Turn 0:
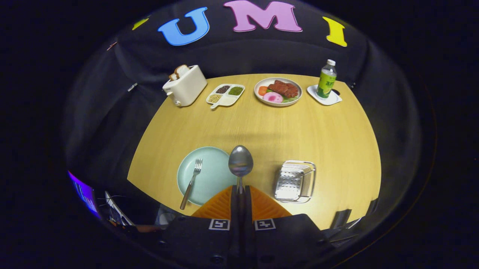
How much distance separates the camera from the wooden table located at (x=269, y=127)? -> 39.8 cm.
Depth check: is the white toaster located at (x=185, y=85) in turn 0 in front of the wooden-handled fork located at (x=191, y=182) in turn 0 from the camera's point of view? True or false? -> false
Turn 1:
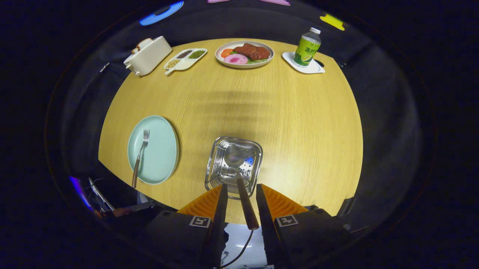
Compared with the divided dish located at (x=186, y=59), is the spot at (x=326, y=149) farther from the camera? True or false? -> false
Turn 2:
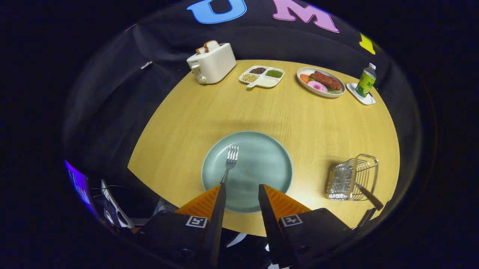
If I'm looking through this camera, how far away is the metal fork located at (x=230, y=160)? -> It's roughly 28.0 cm from the lens.
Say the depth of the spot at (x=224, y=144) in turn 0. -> I'd say 40.0 cm.
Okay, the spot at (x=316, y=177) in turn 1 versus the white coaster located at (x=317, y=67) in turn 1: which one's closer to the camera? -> The spot at (x=316, y=177) in turn 1 sits closer.
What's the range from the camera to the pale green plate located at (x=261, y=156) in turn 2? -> 27.4 cm from the camera.
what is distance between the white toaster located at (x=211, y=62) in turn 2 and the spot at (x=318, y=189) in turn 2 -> They're about 55.7 cm apart.
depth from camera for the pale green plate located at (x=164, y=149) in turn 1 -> It's about 27.4 cm away.
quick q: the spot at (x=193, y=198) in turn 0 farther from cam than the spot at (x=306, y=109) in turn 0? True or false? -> false
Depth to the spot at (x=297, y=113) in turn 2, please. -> The spot at (x=297, y=113) in turn 2 sits about 32.1 cm away.
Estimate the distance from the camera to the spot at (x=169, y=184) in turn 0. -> It's roughly 35.5 cm from the lens.
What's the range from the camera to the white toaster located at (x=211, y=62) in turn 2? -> About 36.4 cm.
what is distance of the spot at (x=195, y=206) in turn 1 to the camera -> Somewhere near 9.0 cm.
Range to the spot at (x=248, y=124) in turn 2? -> Close to 33.1 cm.
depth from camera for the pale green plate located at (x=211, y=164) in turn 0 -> It's about 36.2 cm away.
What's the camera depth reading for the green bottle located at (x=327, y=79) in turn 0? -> The camera is 30.2 cm from the green bottle located at (x=327, y=79) in turn 0.
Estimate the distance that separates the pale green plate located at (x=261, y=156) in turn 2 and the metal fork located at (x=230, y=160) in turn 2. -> Roughly 7.3 cm in a straight line.
